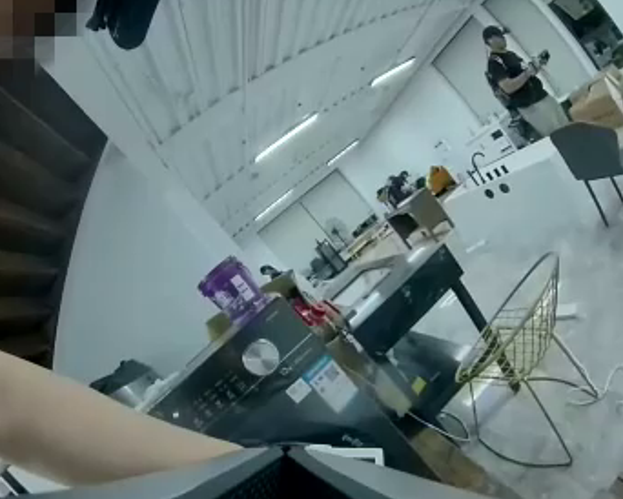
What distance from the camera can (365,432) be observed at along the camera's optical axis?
468mm

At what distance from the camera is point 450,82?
5.432 metres

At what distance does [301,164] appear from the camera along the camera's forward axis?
607.4cm

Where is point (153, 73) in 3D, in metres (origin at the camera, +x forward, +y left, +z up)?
(1.792, 1.119, 1.372)

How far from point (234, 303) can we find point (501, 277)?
2187 mm

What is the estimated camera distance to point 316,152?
6.269 m

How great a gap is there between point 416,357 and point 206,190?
12.711ft

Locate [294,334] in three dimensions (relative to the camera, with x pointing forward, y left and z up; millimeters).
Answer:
(483, 31, -153)

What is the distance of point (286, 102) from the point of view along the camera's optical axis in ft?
12.323

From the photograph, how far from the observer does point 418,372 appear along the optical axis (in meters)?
1.223

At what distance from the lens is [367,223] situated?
6816 millimetres

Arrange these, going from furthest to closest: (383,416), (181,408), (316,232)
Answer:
(316,232), (383,416), (181,408)

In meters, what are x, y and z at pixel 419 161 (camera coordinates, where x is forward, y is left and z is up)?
(6.653, -2.614, 2.201)

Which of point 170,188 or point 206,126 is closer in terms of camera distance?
point 170,188

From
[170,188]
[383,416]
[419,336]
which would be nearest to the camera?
[383,416]

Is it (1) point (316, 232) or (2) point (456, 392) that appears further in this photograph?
(1) point (316, 232)

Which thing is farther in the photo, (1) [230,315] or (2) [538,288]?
(2) [538,288]

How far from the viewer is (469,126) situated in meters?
5.536

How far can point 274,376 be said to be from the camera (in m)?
0.452

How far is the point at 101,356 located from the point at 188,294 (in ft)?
2.628

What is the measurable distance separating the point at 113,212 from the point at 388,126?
6.537m

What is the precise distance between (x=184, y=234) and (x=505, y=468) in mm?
2243

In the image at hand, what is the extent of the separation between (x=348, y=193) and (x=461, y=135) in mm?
2861
